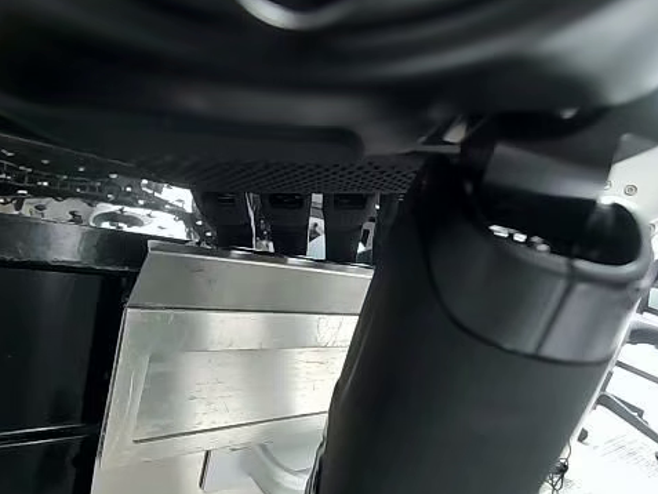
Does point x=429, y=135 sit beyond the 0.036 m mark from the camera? Yep.
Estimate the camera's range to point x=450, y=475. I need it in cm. Maybe 7 cm.
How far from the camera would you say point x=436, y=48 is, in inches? I'd say 2 in.
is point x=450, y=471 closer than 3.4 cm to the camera Nope.
